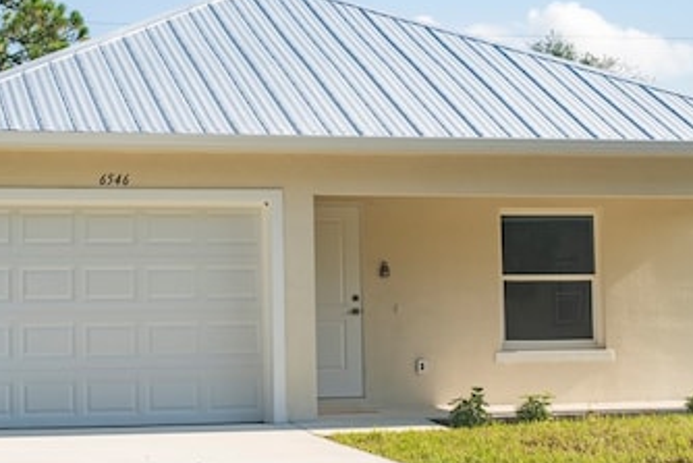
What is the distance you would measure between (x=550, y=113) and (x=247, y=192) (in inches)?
133

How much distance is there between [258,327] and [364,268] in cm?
221

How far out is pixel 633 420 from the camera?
13590mm

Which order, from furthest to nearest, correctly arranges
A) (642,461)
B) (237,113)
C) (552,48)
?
(552,48)
(237,113)
(642,461)

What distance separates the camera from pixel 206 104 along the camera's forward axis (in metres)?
14.3

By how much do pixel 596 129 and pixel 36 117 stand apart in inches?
218

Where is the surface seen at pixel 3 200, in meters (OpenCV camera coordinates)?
(-3.12, -0.28, 13.46)

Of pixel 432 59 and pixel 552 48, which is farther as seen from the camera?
pixel 552 48

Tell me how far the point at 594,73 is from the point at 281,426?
592 cm

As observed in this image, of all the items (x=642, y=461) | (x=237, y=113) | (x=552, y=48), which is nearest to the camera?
(x=642, y=461)

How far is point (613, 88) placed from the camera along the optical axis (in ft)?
54.5

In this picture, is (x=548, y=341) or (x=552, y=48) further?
(x=552, y=48)

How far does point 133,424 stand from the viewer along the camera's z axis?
45.9ft

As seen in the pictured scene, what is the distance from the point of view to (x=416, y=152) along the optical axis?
14.3 metres

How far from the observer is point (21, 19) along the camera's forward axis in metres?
32.0

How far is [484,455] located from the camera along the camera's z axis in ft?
37.4

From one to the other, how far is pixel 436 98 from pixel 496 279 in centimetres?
225

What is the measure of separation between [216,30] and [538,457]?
733 cm

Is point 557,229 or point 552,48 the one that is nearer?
point 557,229

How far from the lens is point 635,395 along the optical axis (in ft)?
54.5

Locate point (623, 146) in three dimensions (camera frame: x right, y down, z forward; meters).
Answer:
(2.70, -0.83, 14.70)

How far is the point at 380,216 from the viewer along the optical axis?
16.3m

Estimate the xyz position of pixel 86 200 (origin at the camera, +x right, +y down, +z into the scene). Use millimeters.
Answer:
(-2404, -285, 13702)
